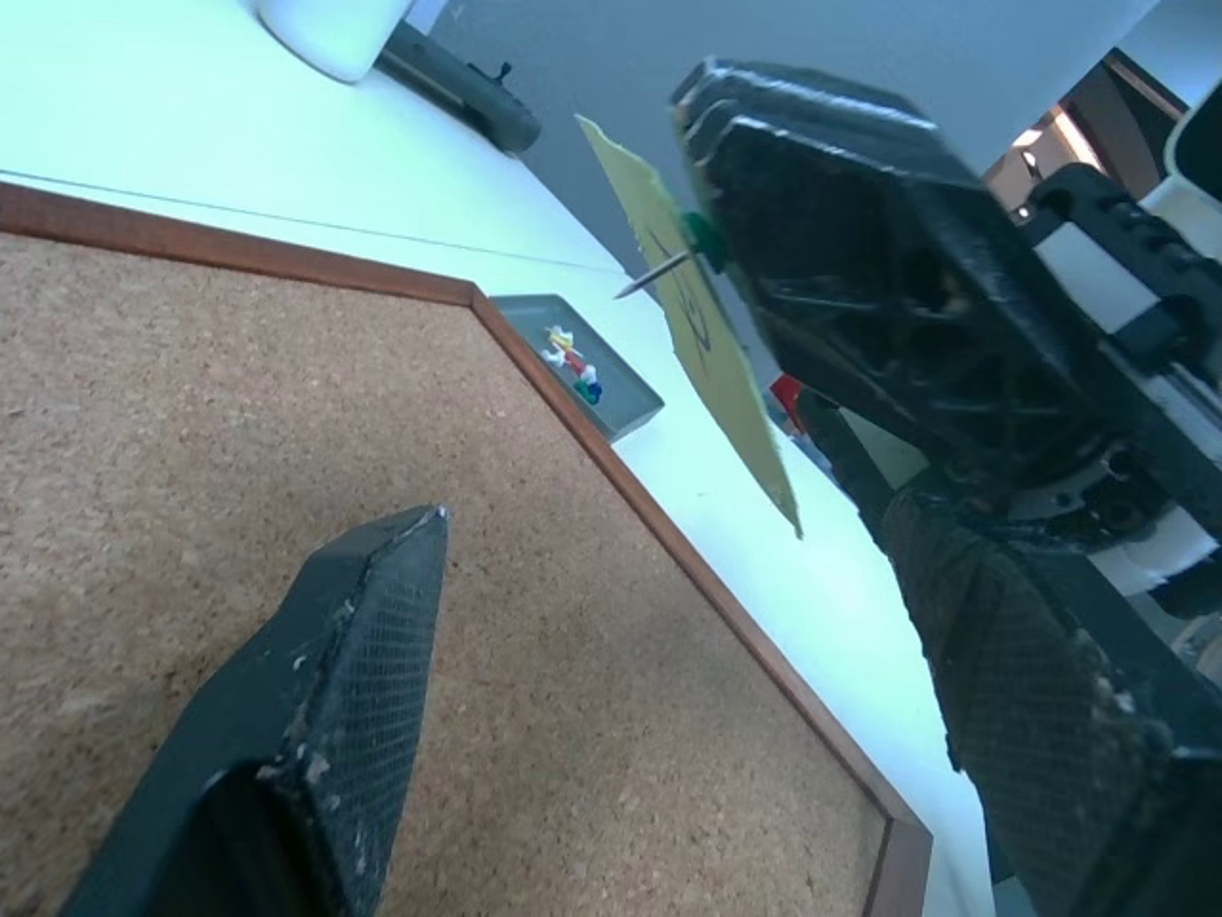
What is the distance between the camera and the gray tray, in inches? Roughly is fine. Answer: 16 inches.
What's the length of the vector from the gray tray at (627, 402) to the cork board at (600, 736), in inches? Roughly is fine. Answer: 9 inches.
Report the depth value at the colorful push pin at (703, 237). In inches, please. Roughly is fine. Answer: 3 inches.
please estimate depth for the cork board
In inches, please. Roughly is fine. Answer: 7 inches.
